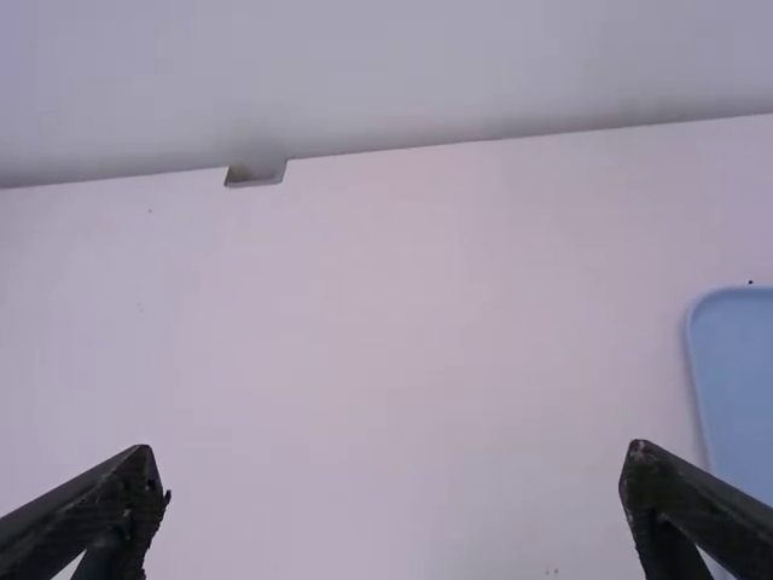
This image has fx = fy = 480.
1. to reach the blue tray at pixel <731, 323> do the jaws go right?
Yes.
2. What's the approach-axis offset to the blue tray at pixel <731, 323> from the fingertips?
About 20.6 cm.
